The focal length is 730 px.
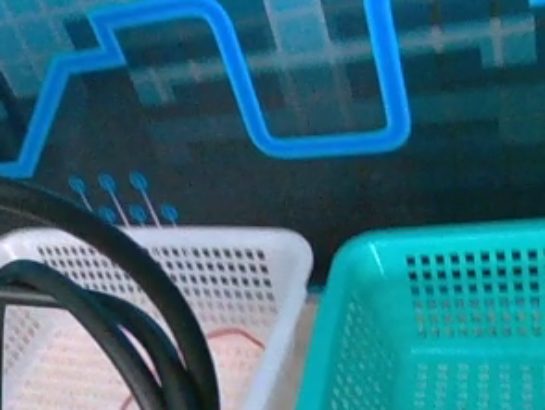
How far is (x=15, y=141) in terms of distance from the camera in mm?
699

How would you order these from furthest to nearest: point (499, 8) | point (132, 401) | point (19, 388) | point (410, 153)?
point (19, 388), point (132, 401), point (410, 153), point (499, 8)

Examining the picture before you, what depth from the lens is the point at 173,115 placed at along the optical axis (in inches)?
24.54

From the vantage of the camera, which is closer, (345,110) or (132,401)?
(345,110)

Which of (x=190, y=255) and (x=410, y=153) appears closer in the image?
(x=410, y=153)

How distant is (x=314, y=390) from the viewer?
18.45 inches

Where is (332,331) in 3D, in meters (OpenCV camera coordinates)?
(0.041, 0.088, 0.505)

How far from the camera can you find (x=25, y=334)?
0.71 meters

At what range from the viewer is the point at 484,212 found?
600mm

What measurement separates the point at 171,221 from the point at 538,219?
1.080 feet

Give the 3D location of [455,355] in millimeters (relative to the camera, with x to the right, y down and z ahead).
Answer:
(143, 120, 584)

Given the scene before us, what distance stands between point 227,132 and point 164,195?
0.11 metres

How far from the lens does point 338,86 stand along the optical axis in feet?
1.84

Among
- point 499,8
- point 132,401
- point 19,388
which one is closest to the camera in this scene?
point 499,8

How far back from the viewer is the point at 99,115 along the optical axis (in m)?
0.65

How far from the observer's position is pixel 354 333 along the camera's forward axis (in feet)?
1.75

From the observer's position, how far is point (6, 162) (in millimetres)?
722

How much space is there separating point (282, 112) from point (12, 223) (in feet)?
1.24

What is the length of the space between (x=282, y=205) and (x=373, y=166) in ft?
0.31

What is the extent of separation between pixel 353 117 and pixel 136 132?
19.7 cm

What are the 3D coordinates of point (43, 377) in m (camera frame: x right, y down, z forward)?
(-0.225, 0.169, 0.684)

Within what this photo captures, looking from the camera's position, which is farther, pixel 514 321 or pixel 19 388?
pixel 19 388

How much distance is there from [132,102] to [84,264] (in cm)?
17.1
